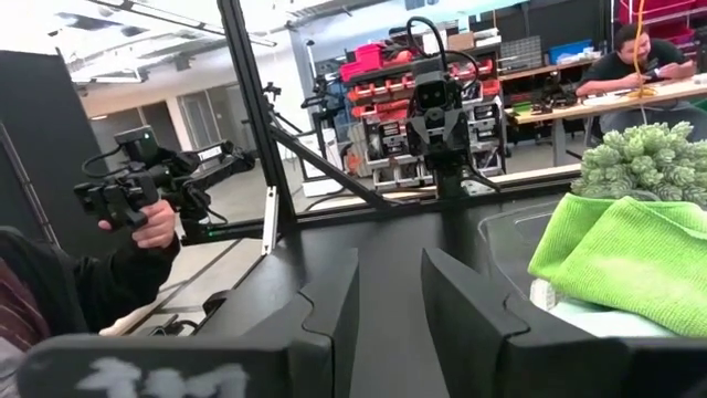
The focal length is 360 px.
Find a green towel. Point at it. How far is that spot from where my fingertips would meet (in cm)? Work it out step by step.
Where the fingertips would meet: at (390, 261), depth ~ 10.9 cm
Green towel: at (620, 255), depth ~ 26.6 cm
Ahead = object depth - fingertip depth = 26.6 - 10.9 = 15.7 cm
Right of the fingertips ~ 18.7 cm
Down from the fingertips ~ 2.3 cm
Total distance = sqrt(ahead**2 + right**2 + down**2) = sqrt(15.7**2 + 18.7**2 + 2.3**2) = 24.5 cm
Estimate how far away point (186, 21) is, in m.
4.277
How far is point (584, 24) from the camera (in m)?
3.590
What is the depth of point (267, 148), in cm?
73.3
